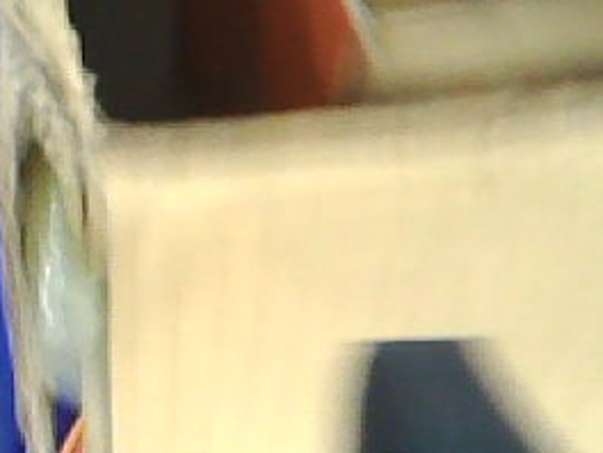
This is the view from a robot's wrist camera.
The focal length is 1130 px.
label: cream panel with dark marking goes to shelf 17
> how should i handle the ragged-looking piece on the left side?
go gently and avoid pulling on the rough edge, since it might tear.
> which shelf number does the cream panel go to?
it goes to shelf 17.
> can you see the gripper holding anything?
no, nothing visible in its grip
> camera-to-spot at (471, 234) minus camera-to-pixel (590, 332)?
About -3.2 centimeters
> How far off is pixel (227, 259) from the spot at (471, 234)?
About 4.1 centimeters
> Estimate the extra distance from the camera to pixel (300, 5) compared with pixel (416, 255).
About 6.8 centimeters
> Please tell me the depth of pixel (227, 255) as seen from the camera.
About 17.7 centimeters
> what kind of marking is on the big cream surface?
a dark, flat-topped shape
